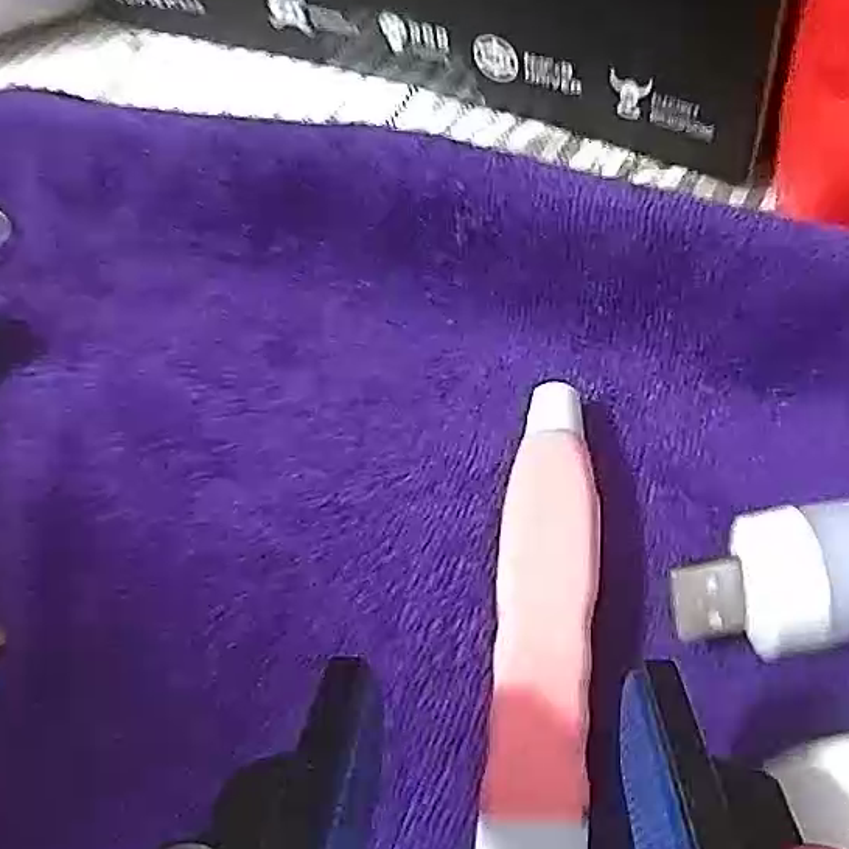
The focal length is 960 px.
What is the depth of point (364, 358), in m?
0.184
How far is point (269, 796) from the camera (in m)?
0.088
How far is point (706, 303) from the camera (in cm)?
16.4
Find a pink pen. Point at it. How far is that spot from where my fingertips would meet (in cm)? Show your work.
Where the fingertips would meet: at (509, 708), depth ~ 12.9 cm
Pink pen: at (529, 835), depth ~ 12.6 cm
Ahead = object depth - fingertip depth = 12.6 - 12.9 = -0.3 cm
Right of the fingertips ~ 0.3 cm
Down from the fingertips ~ 1.8 cm
Straight-line distance = sqrt(ahead**2 + right**2 + down**2) = sqrt((-0.3)**2 + 0.3**2 + 1.8**2) = 1.8 cm
